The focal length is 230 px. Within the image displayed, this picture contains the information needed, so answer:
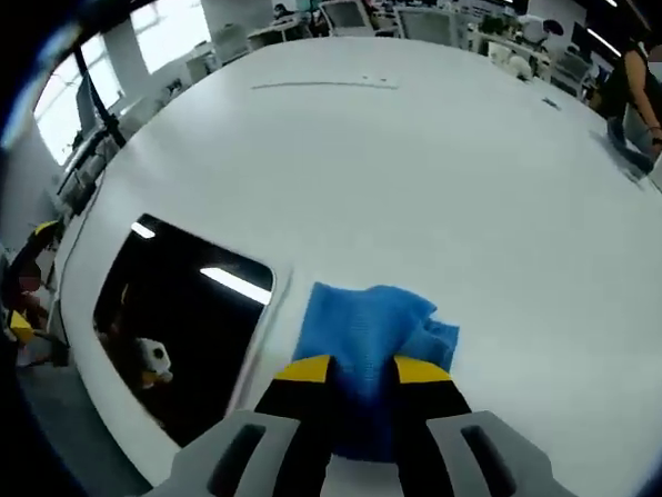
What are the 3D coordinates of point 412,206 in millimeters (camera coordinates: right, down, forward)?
(63, -33, 172)

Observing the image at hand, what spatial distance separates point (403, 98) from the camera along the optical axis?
273 mm

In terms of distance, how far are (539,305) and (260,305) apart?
7.75 inches

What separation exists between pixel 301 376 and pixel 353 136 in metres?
0.227

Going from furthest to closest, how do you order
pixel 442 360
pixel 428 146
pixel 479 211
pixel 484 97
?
pixel 484 97 → pixel 428 146 → pixel 479 211 → pixel 442 360

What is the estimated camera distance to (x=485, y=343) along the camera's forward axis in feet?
0.372

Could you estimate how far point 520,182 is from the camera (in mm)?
172

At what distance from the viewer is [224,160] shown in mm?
244

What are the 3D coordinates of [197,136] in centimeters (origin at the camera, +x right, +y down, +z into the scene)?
(-22.2, -18.2, 30.5)

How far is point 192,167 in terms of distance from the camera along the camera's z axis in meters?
0.254

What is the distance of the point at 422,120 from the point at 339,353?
264 mm

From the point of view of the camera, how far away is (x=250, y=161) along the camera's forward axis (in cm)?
23.2

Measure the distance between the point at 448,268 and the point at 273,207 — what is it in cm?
14.3

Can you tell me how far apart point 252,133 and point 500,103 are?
0.400 metres

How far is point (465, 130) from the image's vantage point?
0.725 ft

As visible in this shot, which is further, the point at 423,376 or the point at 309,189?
the point at 309,189

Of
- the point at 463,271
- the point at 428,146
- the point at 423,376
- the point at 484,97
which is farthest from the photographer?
the point at 484,97

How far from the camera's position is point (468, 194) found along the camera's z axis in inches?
6.76

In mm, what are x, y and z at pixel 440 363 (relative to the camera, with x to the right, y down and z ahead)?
(56, 60, 102)

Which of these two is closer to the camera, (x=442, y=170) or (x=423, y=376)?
(x=423, y=376)

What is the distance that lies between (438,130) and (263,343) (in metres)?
0.268

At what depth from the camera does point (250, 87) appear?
0.392 meters

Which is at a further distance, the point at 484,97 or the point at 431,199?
the point at 484,97
